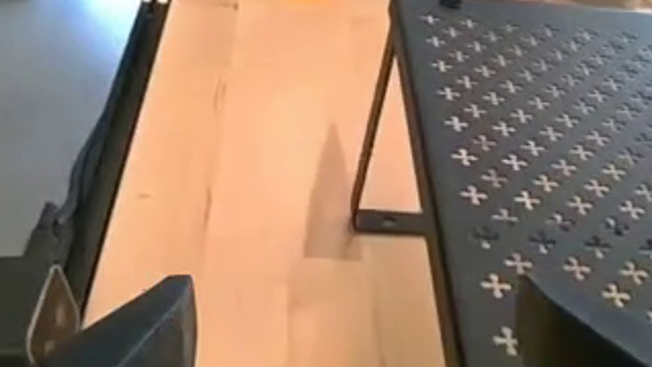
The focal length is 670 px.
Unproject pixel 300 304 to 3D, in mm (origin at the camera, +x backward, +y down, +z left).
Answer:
(-327, 59, 13)

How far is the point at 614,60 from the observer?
0.857 ft

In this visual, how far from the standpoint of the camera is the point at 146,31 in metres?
0.484

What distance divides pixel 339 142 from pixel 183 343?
33.0 centimetres

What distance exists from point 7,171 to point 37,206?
143 millimetres

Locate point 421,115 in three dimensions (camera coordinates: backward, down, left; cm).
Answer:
(-22.1, -2.2, -3.1)

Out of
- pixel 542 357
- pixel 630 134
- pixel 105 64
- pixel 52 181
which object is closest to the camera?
pixel 542 357

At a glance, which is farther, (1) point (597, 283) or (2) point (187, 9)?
(2) point (187, 9)

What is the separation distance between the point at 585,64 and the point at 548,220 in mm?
93

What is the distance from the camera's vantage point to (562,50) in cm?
26.2

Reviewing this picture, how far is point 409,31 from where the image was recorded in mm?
257

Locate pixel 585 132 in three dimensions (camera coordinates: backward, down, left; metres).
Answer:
(-0.225, -0.017, -0.086)

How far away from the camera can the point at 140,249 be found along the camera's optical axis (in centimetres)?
34.0

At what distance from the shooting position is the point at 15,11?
2.006 m

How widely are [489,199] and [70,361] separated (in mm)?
145

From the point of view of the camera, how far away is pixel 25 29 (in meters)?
1.940

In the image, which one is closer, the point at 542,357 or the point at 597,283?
the point at 542,357

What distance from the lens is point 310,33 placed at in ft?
1.658

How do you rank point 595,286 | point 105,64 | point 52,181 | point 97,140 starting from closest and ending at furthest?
point 595,286 < point 97,140 < point 52,181 < point 105,64

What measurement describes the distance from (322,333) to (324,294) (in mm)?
23

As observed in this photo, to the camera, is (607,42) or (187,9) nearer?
(607,42)

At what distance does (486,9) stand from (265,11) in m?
0.274

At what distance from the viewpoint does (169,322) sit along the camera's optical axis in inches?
3.37
